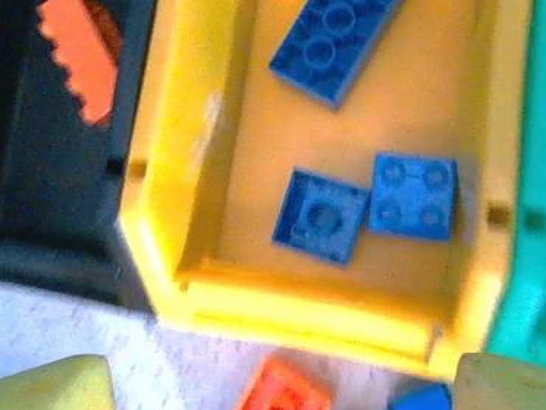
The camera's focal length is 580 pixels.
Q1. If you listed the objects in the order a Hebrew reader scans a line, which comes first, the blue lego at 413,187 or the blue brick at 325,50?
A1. The blue lego

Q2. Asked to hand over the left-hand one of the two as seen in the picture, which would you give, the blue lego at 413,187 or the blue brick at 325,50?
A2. The blue brick

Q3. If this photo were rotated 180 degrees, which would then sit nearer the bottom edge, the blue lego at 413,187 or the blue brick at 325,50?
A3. The blue brick

